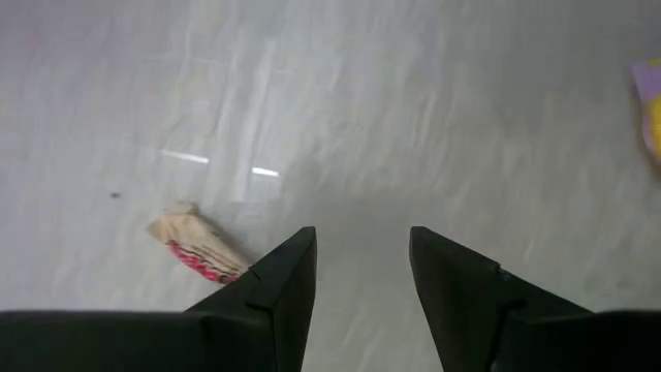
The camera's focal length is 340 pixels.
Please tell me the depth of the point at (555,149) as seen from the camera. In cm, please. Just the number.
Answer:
20.0
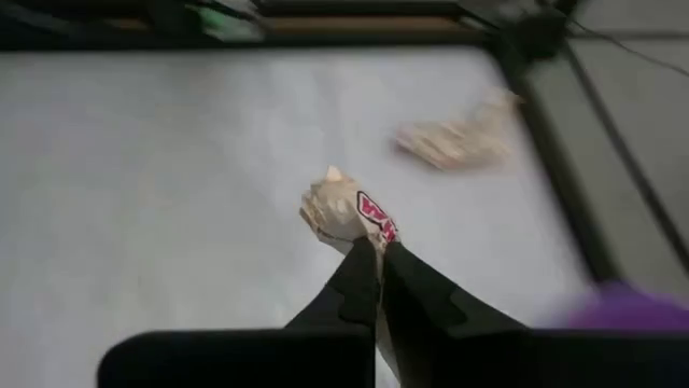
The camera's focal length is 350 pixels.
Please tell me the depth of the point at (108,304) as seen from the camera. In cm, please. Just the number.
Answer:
25.7
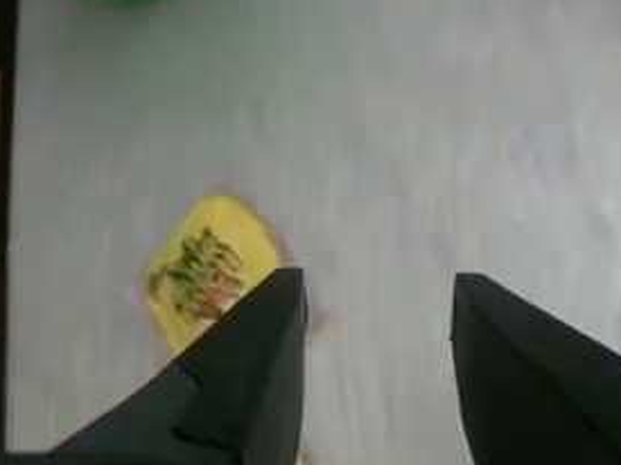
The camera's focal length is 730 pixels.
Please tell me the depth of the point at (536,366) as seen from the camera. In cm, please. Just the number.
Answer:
7.6
